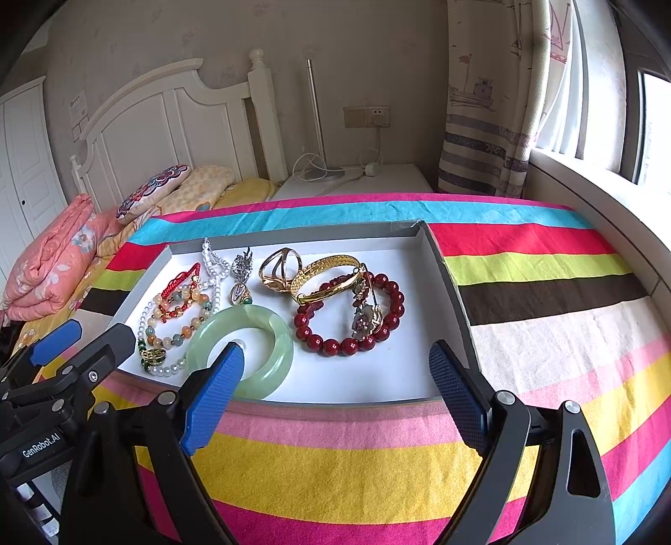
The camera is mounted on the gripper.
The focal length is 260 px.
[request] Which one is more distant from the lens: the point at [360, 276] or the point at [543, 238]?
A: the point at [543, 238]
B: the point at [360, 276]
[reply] A
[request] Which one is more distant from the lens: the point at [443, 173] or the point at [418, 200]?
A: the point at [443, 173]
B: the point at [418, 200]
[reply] A
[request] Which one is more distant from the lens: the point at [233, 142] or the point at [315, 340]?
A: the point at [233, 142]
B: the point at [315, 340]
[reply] A
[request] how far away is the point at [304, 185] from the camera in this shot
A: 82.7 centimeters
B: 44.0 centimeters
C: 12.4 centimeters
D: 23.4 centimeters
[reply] A
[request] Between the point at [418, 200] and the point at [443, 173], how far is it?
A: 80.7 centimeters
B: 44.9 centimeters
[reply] B
